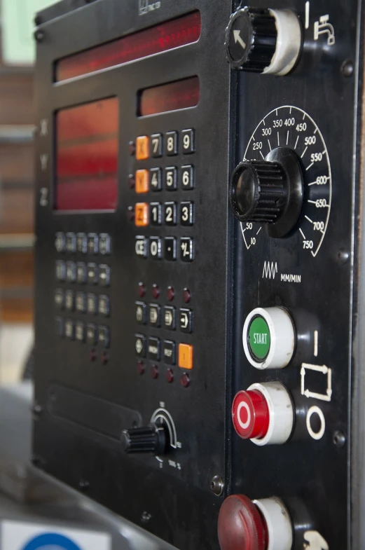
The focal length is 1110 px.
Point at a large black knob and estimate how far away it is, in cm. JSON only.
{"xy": [269, 191], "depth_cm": 52.8}
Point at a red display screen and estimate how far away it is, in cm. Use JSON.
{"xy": [132, 47], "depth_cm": 67.0}
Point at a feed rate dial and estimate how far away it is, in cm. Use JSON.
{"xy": [284, 181], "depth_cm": 53.1}
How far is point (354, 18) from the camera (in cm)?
49.7
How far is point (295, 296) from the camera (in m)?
0.534
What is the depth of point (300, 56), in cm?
52.9
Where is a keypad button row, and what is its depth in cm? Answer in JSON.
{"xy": [169, 146], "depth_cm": 62.6}
